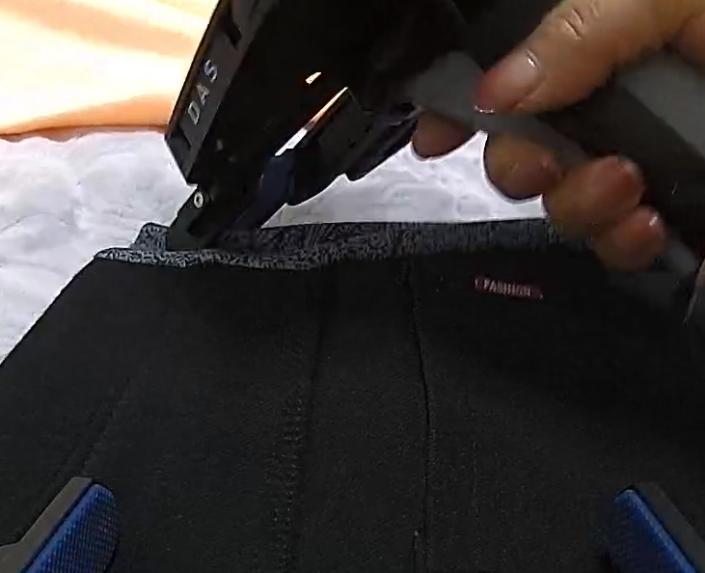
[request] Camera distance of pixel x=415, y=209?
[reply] 10.3 inches
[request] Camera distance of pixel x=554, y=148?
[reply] 5.3 inches
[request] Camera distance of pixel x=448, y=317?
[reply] 7.2 inches
